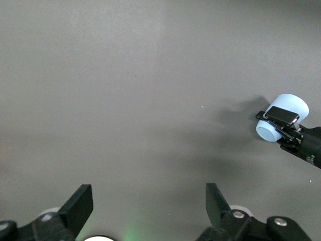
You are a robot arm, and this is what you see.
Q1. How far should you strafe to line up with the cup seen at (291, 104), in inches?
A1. right: 11.9 inches

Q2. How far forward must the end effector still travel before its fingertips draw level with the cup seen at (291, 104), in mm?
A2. about 281 millimetres

